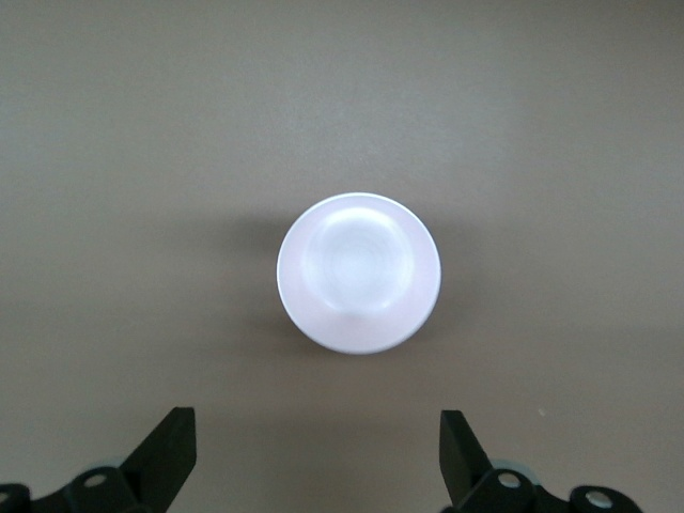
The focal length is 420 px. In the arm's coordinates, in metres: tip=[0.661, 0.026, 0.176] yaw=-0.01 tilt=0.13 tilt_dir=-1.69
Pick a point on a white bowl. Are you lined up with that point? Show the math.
White bowl: pixel (359, 271)
Spot straight below the gripper: (335, 293)
Offset right in the picture ≈ 0.019 m
Offset up in the picture ≈ 0.016 m
Picture right, in the arm's axes = (cos(yaw), sin(yaw)) = (cos(-0.01), sin(-0.01)) = (1.000, -0.010)
Picture up, in the arm's axes = (-sin(yaw), cos(yaw)) = (0.010, 1.000)
Move = offset right * picture right + offset up * picture up = 0.019 * (1.000, -0.010) + 0.016 * (0.010, 1.000) = (0.019, 0.016) m
Goal = tip + move = (0.661, 0.026) + (0.019, 0.016) = (0.680, 0.042) m
Distance to move = sqrt(0.019^2 + 0.016^2) = 0.025 m
Lined up (within 0.02 m)? 0.025 >= 0.02, so no
